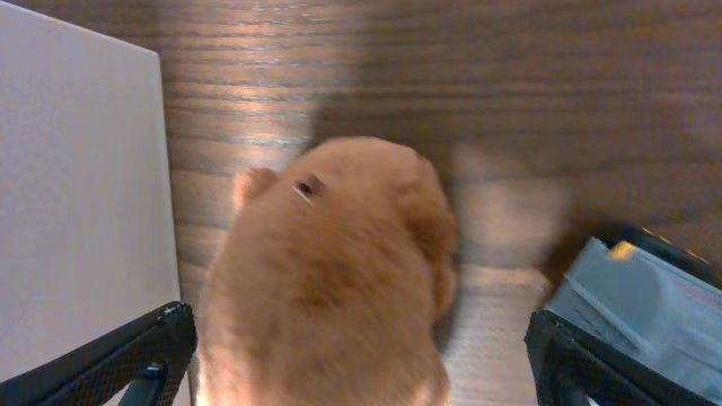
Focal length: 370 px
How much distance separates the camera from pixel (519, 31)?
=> about 14.2 cm
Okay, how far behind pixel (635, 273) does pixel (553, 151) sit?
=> about 4.5 cm
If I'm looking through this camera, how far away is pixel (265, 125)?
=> about 16.1 cm
